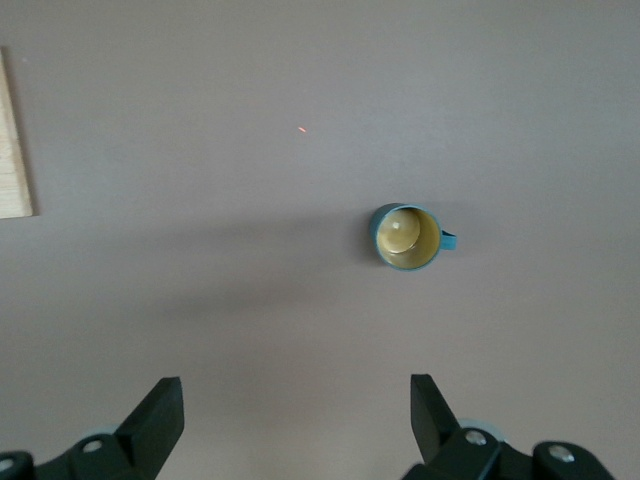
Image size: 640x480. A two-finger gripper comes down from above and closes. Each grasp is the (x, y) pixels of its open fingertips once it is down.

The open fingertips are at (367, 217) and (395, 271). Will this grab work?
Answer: Yes

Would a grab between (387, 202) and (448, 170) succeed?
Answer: No

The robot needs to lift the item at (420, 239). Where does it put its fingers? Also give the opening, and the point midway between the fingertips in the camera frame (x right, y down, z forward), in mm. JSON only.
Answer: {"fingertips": [[366, 233], [424, 202]], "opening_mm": 90, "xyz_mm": [101, -32, 535]}

